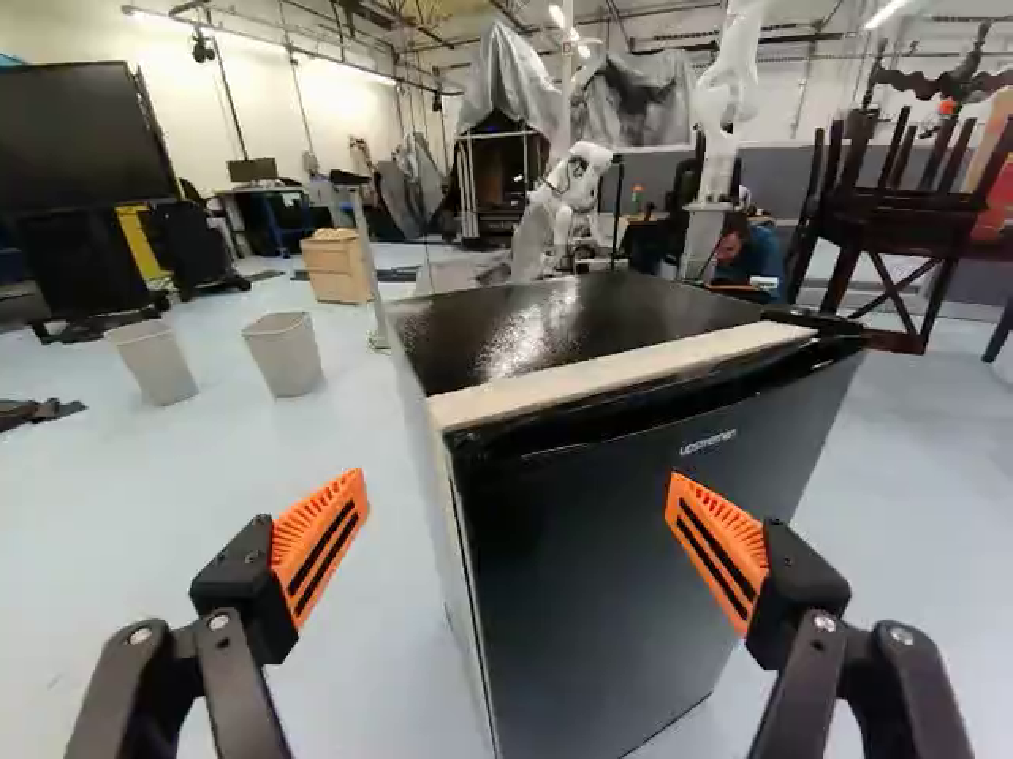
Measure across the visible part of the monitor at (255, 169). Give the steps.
True size: about 65.4 cm
Edge pixels: (229, 172), (276, 168)
Size in pixels = sqrt((276 - 229)^2 + (172 - 168)^2) = 47 px
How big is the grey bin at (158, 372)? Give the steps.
True size: about 44.3 cm
Edge pixels: (134, 322), (173, 401)
Size in pixels = sqrt((173 - 134)^2 + (401 - 322)^2) = 88 px
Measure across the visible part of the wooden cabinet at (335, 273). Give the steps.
True size: about 63.0 cm
Edge pixels: (327, 229), (341, 303)
Size in pixels = sqrt((341 - 327)^2 + (303 - 229)^2) = 75 px
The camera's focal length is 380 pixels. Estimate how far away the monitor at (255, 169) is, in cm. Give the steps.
Distance from the camera = focal length * true size / size in pixels = 380 * 65.4 / 47 = 528.8 cm
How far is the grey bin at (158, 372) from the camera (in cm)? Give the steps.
Distance from the camera = focal length * true size / size in pixels = 380 * 44.3 / 88 = 191.3 cm
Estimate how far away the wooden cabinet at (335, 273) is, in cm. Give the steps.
Distance from the camera = focal length * true size / size in pixels = 380 * 63.0 / 75 = 319.2 cm
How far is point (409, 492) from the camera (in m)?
1.34
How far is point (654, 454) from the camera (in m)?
0.33
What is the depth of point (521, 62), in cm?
420.4
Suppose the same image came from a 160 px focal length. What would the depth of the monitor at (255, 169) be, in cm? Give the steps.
Distance from the camera = focal length * true size / size in pixels = 160 * 65.4 / 47 = 222.6 cm
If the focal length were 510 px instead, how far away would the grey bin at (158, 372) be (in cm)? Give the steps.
Distance from the camera = focal length * true size / size in pixels = 510 * 44.3 / 88 = 256.7 cm
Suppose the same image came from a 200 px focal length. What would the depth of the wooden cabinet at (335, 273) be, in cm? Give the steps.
Distance from the camera = focal length * true size / size in pixels = 200 * 63.0 / 75 = 168.0 cm
